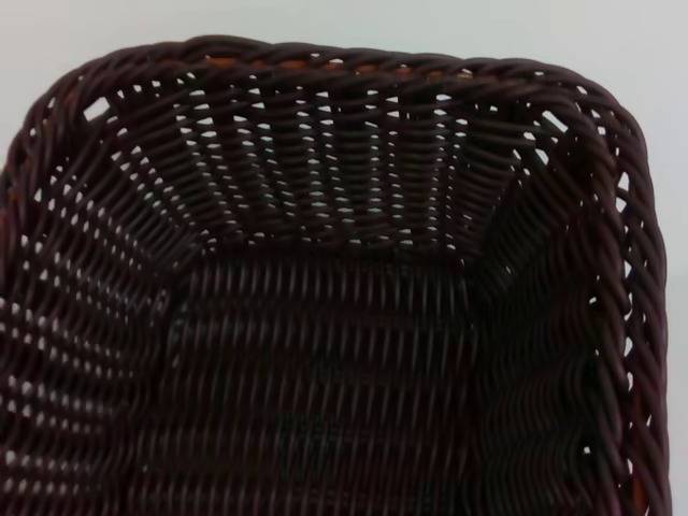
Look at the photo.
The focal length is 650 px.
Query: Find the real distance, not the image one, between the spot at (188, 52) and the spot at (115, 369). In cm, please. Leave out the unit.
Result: 12.3
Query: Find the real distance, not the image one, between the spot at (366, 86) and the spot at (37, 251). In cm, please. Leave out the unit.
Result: 11.9
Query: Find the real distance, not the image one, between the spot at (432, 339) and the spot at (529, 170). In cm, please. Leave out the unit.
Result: 8.3
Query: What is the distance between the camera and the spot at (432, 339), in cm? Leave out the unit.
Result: 26.3
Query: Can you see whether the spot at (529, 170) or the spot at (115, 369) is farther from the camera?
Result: spot at (115, 369)
